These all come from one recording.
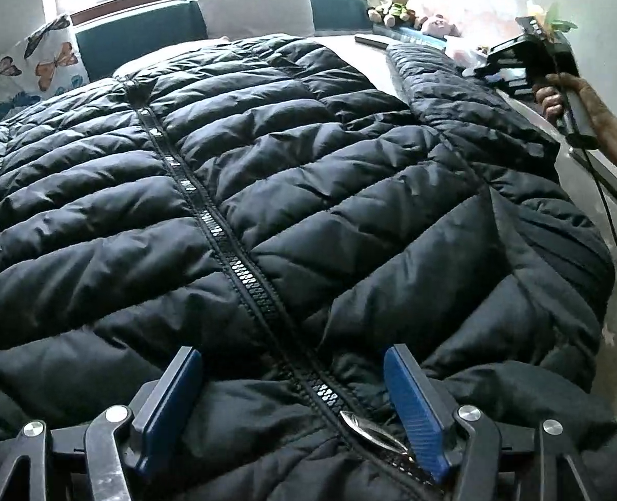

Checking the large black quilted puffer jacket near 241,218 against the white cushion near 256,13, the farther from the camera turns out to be the white cushion.
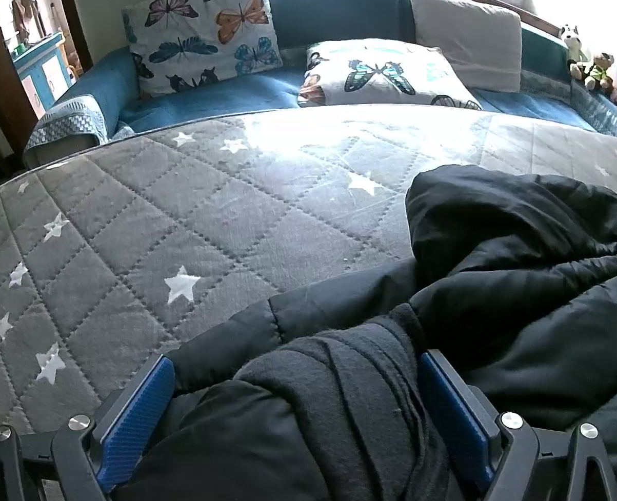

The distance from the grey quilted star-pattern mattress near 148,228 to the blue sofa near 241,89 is 99.1 centimetres.
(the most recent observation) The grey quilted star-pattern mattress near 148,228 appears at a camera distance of 18.5 centimetres.
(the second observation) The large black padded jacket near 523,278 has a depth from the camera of 10.7 centimetres.
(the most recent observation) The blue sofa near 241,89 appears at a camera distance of 99.4 centimetres.
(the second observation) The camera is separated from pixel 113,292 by 15.6 centimetres.
